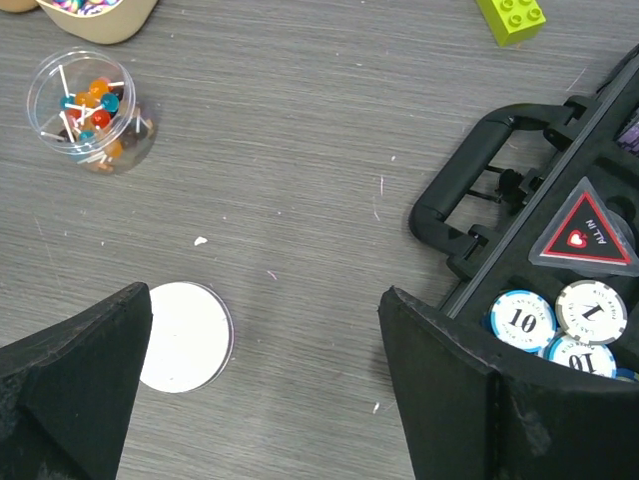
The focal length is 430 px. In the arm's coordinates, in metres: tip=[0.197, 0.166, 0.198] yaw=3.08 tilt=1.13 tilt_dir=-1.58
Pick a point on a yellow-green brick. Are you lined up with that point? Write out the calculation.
Yellow-green brick: pixel (517, 30)
Where the gripper would land if lowered straight down: (294, 330)
Error right in the picture ≈ 0.187 m
Error up in the picture ≈ 0.238 m
Picture right, in the arm's axes = (cos(yaw), sin(yaw)) = (cos(3.08), sin(3.08)) = (-0.998, 0.062)
Picture up, in the arm's axes = (-sin(yaw), cos(yaw)) = (-0.062, -0.998)
Move = error right × picture right + error up × picture up = 0.187 × (-0.998, 0.062) + 0.238 × (-0.062, -0.998) = (-0.201, -0.226) m
Target = tip + move = (0.197, 0.166) + (-0.201, -0.226) = (-0.004, -0.060) m
Length of the move = √((-0.201)² + (-0.226)²) = 0.302 m
Lined up (within 0.02 m)? 0.302 ≥ 0.02, so no
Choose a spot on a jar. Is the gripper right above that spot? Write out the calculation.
Jar: pixel (92, 122)
Where the gripper would land if lowered straight down: (294, 330)
Error right in the picture ≈ -0.158 m
Error up in the picture ≈ 0.163 m
Picture right, in the arm's axes = (cos(yaw), sin(yaw)) = (cos(3.08), sin(3.08)) = (-0.998, 0.062)
Picture up, in the arm's axes = (-sin(yaw), cos(yaw)) = (-0.062, -0.998)
Move = error right × picture right + error up × picture up = -0.158 × (-0.998, 0.062) + 0.163 × (-0.062, -0.998) = (0.148, -0.172) m
Target = tip + move = (0.197, 0.166) + (0.148, -0.172) = (0.345, -0.006) m
Length of the move = √(0.148² + (-0.172)²) = 0.227 m
Lined up (within 0.02 m)? 0.227 ≥ 0.02, so no
